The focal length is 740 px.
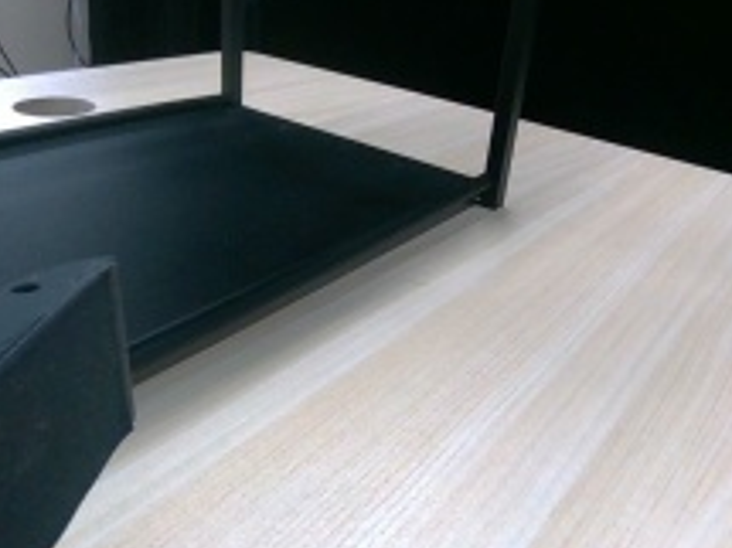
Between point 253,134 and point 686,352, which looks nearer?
point 686,352

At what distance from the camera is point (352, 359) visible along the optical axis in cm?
24.5

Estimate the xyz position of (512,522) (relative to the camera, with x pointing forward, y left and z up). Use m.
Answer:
(0.185, -0.037, -0.061)

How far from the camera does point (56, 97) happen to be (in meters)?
0.497

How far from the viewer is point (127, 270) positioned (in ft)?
0.903

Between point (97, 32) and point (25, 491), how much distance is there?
57.00 inches

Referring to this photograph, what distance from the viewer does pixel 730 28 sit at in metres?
0.961

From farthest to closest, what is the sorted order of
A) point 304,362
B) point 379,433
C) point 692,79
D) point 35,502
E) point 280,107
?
point 692,79, point 280,107, point 304,362, point 379,433, point 35,502

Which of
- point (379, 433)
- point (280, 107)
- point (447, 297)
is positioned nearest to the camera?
point (379, 433)

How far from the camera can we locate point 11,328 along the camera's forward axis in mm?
73

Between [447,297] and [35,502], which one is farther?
[447,297]

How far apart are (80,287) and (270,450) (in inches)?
5.17

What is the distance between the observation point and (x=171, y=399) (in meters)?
0.221

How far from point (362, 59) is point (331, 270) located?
107.9 centimetres

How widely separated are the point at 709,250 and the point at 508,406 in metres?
0.178

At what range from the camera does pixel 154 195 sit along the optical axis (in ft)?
1.106

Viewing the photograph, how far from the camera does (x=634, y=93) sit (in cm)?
106.6

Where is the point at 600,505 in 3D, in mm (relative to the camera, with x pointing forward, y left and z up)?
(191, -61, -60)

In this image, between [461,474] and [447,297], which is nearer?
[461,474]

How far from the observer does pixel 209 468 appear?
0.198 metres

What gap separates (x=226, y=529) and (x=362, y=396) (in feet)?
0.203

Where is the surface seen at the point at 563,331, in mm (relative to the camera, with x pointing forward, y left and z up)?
(270, -73, -21)

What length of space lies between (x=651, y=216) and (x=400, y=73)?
37.19 inches
